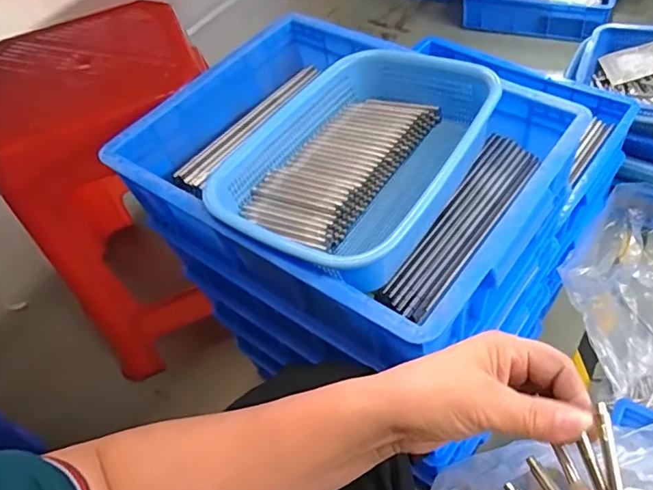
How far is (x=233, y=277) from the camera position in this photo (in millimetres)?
581

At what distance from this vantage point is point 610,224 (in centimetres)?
89.7

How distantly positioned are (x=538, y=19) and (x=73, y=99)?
117.3 centimetres

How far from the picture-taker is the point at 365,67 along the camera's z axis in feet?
1.99

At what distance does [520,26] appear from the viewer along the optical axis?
4.601 ft

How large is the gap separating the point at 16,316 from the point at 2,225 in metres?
0.21

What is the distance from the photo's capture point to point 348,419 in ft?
1.03

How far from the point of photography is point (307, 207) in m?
0.52

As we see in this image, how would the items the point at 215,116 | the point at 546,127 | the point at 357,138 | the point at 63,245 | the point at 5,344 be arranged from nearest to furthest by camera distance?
the point at 546,127, the point at 357,138, the point at 215,116, the point at 63,245, the point at 5,344

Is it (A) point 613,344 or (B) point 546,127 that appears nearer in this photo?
(B) point 546,127

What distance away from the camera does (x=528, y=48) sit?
1.43m

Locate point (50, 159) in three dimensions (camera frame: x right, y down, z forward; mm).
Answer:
(-320, -100, 685)

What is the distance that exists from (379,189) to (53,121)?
1.385 feet

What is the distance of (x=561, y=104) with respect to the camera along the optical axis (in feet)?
1.67

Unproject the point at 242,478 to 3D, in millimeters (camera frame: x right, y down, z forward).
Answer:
(-48, 140, 326)

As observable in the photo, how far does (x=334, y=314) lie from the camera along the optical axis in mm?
508

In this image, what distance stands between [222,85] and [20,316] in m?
0.77

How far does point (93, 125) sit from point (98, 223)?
464 millimetres

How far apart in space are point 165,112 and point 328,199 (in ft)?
0.71

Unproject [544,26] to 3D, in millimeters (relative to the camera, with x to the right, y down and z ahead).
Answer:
(594, -590, 1377)

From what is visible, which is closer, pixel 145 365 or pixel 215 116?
pixel 215 116

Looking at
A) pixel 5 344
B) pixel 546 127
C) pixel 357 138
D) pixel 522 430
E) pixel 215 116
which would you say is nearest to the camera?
pixel 522 430

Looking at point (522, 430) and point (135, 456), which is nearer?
point (522, 430)
